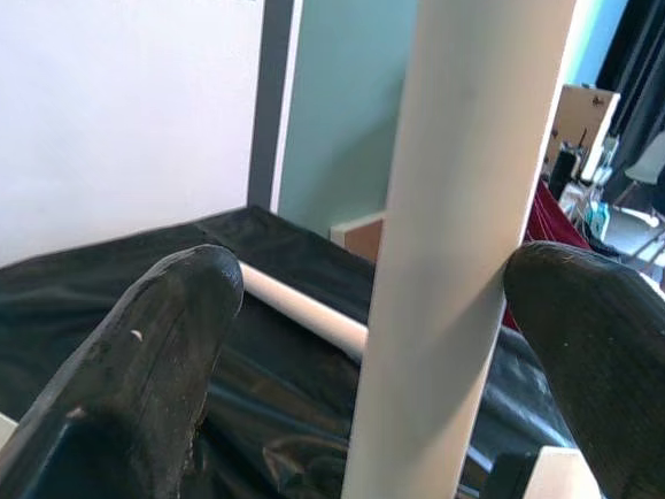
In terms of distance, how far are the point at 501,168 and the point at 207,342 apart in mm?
63

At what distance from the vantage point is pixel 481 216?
0.092 m

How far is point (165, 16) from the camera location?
689 mm

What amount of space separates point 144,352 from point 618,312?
2.62 inches

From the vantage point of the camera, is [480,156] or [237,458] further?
[237,458]

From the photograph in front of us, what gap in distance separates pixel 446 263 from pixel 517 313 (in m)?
0.017

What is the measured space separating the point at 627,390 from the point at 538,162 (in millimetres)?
46

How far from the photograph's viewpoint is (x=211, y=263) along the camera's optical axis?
0.088 m

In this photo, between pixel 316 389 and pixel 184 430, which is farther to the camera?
pixel 316 389

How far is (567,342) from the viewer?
0.252 ft

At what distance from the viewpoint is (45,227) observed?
26.21 inches

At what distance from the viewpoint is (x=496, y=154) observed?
0.088 meters

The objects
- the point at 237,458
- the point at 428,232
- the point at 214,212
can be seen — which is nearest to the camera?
the point at 428,232

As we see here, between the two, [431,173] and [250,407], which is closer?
[431,173]

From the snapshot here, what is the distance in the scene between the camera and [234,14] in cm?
78.8

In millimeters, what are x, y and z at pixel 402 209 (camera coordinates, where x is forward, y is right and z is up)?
(97, 15, 8)

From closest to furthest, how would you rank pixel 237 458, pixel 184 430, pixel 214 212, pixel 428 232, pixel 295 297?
pixel 184 430 → pixel 428 232 → pixel 237 458 → pixel 295 297 → pixel 214 212

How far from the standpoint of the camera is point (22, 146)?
60.0 centimetres

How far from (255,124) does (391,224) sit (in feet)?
2.893

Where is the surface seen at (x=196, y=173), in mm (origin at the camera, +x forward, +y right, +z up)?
(855, -248, 140)

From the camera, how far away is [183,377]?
0.070 meters

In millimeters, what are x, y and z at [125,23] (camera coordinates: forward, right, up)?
(644, -288, 315)

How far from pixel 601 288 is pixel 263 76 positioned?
2.997 feet
